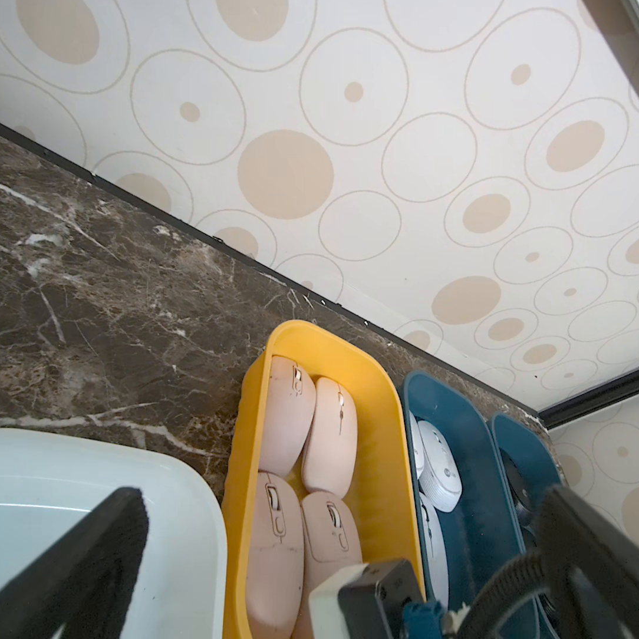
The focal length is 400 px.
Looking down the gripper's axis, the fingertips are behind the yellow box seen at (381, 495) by 18.4 centimetres.
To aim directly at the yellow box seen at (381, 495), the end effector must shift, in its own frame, down.
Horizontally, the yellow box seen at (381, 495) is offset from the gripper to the right.
